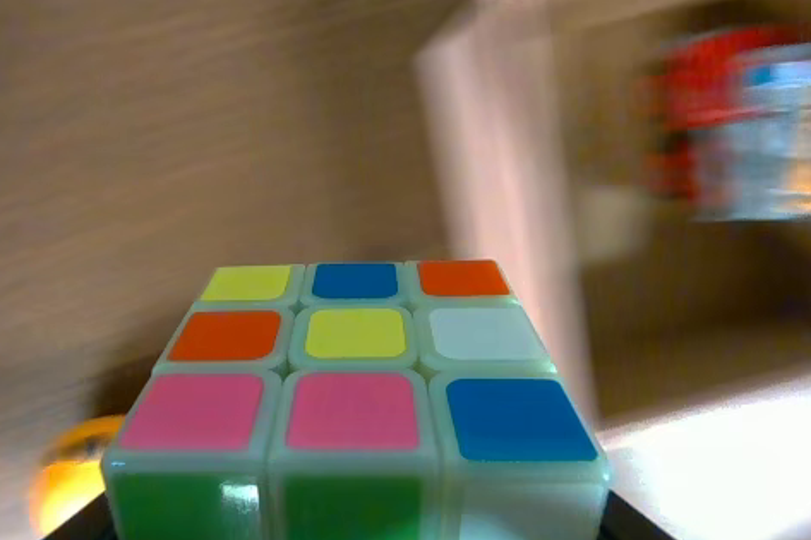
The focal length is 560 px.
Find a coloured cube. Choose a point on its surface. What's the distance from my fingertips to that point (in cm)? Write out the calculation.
Where the fingertips would meet: pixel (355, 472), depth ≈ 9.5 cm
Coloured cube: pixel (352, 465), depth ≈ 6.0 cm
Forward = object depth - fingertip depth = 6.0 - 9.5 = -3.5 cm
Right of the fingertips ≈ 0.0 cm
Down from the fingertips ≈ -1.3 cm
Total distance = √(forward² + right² + down²) = √((-3.5)² + 0.0² + (-1.3)²) = 3.7 cm
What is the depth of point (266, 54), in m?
0.293
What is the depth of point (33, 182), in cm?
28.6
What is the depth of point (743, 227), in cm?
33.1
